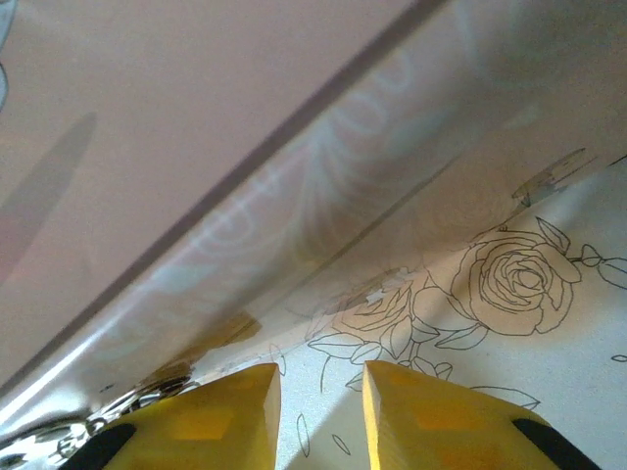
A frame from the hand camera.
How far does the spot at (223,399) lie from the point of view of this shot (centimetres)?
7.2 centimeters
How distant is the spot at (223,399) from the spot at (384,410) (centimetres)?
3.0 centimeters
How far apart are the spot at (544,326) and the spot at (467,384) in real space, point to point (centimetres)?
2.4 centimeters
Could you estimate how far the spot at (510,250) is from the camera (centimetres)?
9.5 centimeters
Looking at this photo, what's the depth of the spot at (384,410) (centimetres)?
6.8 centimeters
please estimate depth for the spot at (467,384)
I need it in centimetres.
9.7 centimeters
